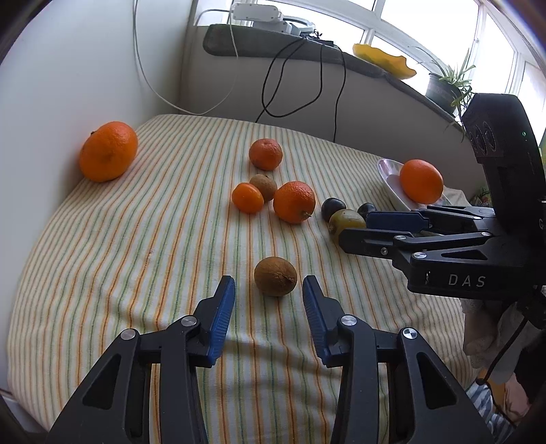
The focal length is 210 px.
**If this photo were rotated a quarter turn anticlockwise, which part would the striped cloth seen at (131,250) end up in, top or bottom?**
bottom

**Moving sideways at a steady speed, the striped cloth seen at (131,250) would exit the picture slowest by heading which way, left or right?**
right

